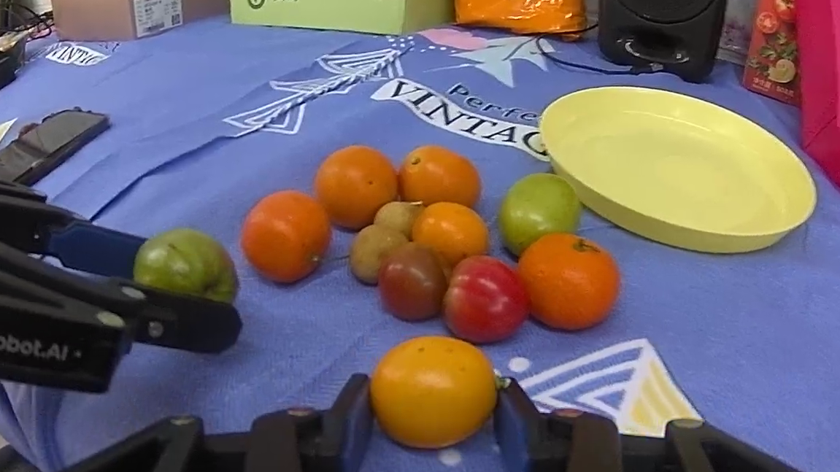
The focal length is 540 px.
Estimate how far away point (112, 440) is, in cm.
16.2
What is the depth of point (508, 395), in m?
0.12
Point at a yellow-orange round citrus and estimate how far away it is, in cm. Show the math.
Position in the image: (433, 391)
Opposite edges: (434, 336), (434, 449)
Size in pixels = 449 - 336 = 113 px
Actual size ≈ 2.8 cm
Distance = focal length · actual size / size in pixels = 540 · 2.8 / 113 = 13.4 cm
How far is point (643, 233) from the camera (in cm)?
25.6
